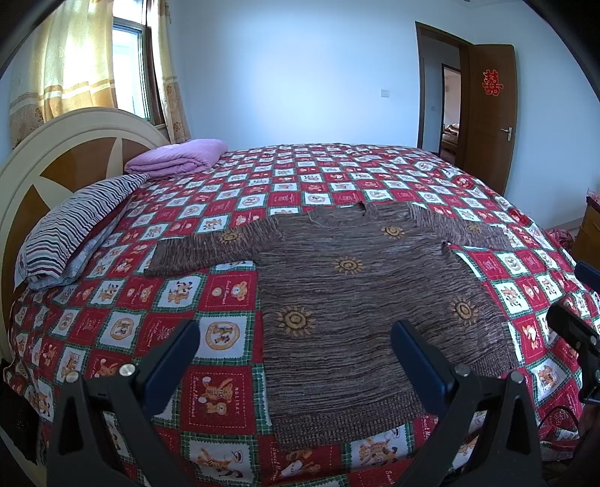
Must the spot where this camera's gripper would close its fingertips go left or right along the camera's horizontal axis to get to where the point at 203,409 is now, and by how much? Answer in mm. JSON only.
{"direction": "left", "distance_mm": 111}

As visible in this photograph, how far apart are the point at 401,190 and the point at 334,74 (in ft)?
6.174

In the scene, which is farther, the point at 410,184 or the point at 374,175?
the point at 374,175

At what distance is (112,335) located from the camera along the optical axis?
11.15 inches

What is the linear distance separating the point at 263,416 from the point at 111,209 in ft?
2.469

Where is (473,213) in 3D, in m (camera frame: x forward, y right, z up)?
(0.565, 0.582, 0.135)

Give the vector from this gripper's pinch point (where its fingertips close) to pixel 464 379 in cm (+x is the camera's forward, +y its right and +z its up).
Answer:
(-7.6, 6.0, -0.9)

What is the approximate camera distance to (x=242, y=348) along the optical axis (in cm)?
28.9

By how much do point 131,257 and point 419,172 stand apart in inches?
43.99

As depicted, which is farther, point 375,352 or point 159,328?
point 159,328

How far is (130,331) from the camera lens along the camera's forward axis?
297 millimetres

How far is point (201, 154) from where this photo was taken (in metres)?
1.015

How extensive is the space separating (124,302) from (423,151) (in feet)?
5.650

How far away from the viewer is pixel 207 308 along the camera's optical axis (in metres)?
0.346

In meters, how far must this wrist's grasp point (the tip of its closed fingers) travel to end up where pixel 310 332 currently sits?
0.190

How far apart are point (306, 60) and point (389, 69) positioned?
88.1 centimetres

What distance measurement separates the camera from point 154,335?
296mm

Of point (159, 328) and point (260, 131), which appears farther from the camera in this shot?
point (260, 131)

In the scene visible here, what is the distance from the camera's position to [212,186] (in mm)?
837

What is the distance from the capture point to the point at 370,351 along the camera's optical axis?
0.892 feet

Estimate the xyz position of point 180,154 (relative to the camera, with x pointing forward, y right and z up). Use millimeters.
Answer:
(992, -578, 514)

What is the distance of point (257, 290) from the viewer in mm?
380

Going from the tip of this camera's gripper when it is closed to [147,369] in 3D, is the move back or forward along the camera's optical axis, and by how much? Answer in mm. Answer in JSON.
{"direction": "back", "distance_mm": 67}

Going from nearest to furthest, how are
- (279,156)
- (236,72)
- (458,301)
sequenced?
(458,301), (279,156), (236,72)

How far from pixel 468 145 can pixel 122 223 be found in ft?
11.306

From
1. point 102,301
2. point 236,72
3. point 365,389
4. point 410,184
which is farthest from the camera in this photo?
point 236,72

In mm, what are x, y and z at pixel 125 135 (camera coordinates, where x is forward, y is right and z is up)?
(958, -1007, 719)
